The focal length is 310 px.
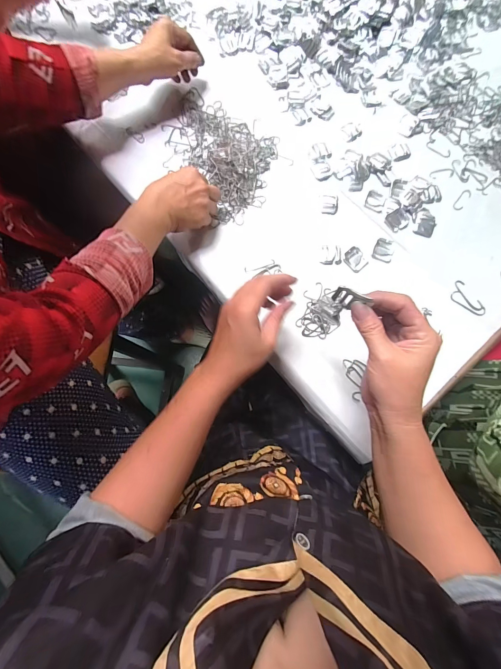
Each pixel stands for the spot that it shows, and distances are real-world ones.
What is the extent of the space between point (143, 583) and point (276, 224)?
0.45 meters

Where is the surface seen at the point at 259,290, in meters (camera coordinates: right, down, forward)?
(0.009, -0.043, 0.310)

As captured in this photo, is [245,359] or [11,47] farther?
[11,47]

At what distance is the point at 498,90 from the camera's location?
56.5 centimetres

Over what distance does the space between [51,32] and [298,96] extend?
48.3cm

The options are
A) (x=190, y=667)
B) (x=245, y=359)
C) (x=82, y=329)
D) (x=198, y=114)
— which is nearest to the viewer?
(x=190, y=667)

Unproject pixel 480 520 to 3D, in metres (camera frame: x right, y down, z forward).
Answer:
(0.334, 0.270, 0.439)

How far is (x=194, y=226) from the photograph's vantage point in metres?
0.43

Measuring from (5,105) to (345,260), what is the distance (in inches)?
18.74

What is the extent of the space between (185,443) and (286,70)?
2.113 feet

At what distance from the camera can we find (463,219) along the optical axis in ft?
1.62

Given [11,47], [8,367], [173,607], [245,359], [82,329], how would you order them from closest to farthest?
[173,607], [8,367], [82,329], [245,359], [11,47]

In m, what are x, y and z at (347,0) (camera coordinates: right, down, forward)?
(0.177, -0.606, 0.579)

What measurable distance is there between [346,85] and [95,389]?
0.68 m

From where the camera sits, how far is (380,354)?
0.27m

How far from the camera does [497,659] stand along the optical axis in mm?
159

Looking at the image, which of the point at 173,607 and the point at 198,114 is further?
the point at 198,114

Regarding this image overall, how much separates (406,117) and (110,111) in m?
0.50

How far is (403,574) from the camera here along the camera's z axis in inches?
9.24

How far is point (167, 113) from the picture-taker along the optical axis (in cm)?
54.7

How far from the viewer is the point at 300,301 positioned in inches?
17.71

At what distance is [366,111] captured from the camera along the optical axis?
1.800ft

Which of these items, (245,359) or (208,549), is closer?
(208,549)
